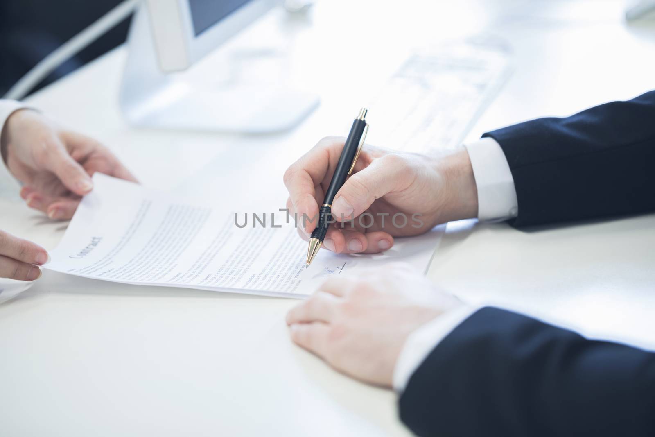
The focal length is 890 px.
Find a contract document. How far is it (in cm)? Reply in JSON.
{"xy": [204, 245], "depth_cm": 70.0}
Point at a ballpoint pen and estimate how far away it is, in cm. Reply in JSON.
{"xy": [339, 181], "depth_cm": 67.6}
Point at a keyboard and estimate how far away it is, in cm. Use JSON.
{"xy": [439, 96], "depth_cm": 89.8}
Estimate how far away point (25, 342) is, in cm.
63.2
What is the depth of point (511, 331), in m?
0.53
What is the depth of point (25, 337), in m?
0.64
